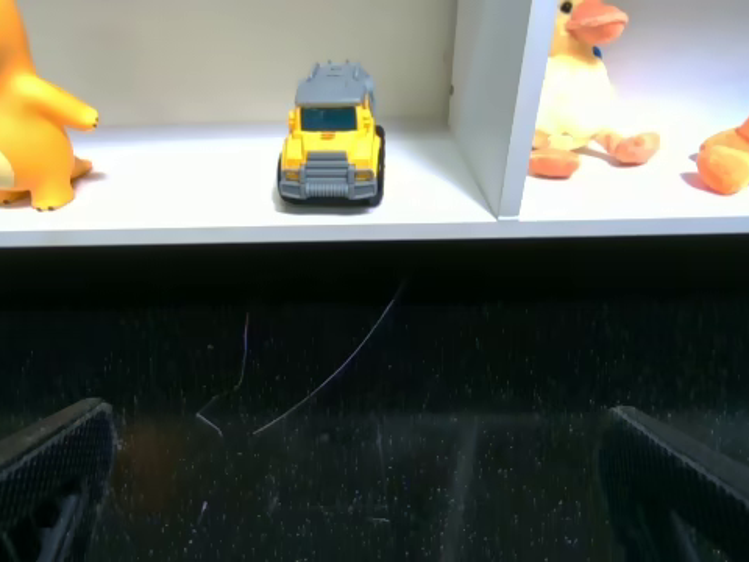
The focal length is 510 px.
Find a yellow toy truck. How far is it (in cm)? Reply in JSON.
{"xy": [330, 166], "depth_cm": 28.6}
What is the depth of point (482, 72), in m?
0.321
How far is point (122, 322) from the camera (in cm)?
38.3
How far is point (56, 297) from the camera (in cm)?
41.2
